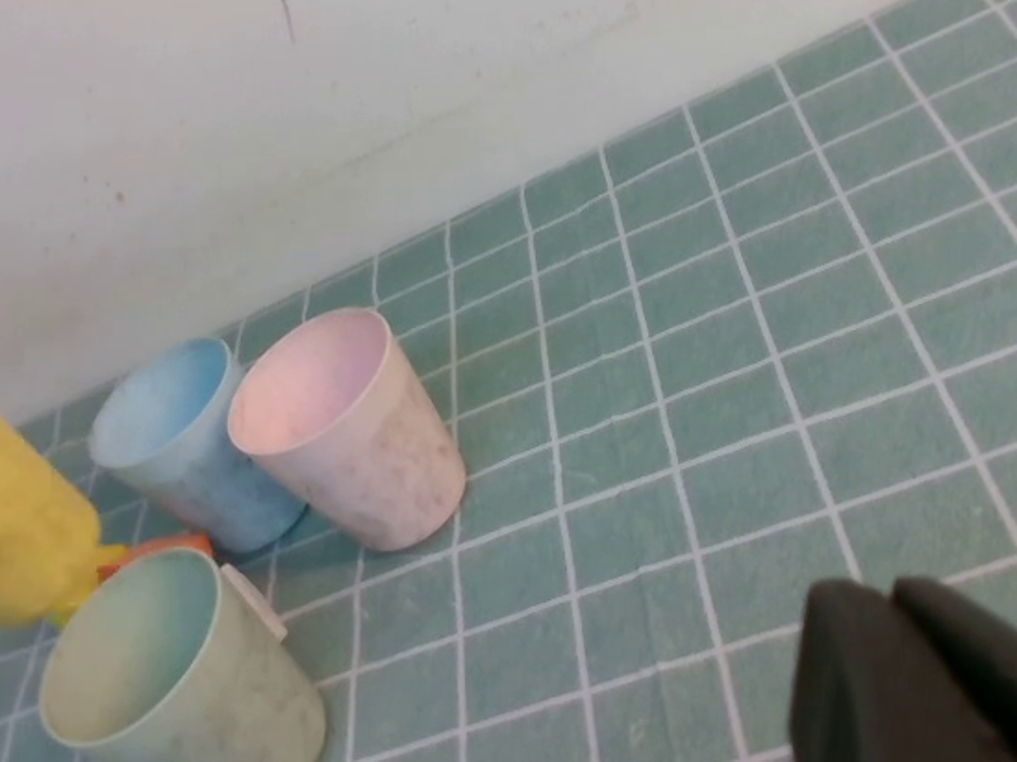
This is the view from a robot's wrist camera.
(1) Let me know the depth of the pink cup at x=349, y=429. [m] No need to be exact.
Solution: 0.41 m
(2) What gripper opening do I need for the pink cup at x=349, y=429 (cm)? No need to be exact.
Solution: 7 cm
